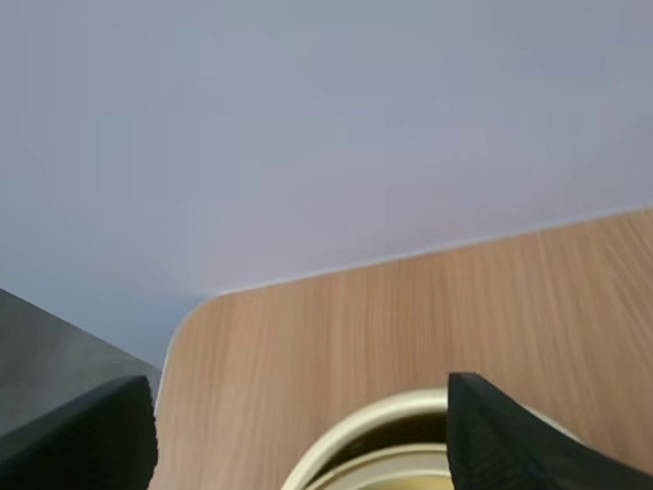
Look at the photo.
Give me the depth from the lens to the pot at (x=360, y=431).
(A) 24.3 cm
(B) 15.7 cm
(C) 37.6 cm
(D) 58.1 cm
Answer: A
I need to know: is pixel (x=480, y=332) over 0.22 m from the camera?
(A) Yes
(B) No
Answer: A
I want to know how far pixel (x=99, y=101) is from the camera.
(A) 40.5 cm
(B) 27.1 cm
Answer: B
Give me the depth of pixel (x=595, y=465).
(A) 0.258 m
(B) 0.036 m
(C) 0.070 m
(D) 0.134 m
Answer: C
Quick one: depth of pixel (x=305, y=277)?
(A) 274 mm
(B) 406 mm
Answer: B
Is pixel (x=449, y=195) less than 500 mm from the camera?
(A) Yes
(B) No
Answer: A
